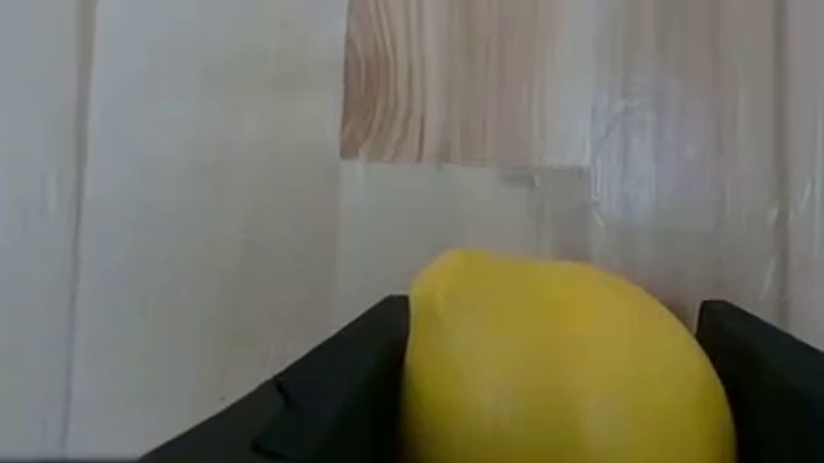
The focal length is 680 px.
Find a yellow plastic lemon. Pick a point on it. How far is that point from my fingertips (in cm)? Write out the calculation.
Where the fingertips would meet: at (558, 326), depth ≈ 10.9 cm
Yellow plastic lemon: at (568, 420), depth ≈ 7.7 cm
Ahead = object depth - fingertip depth = 7.7 - 10.9 = -3.2 cm
Right of the fingertips ≈ -0.2 cm
Down from the fingertips ≈ 0.5 cm
Distance = √(ahead² + right² + down²) = √((-3.2)² + (-0.2)² + 0.5²) = 3.2 cm
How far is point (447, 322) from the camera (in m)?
0.089
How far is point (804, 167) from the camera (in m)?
0.120
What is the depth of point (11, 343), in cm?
11.4
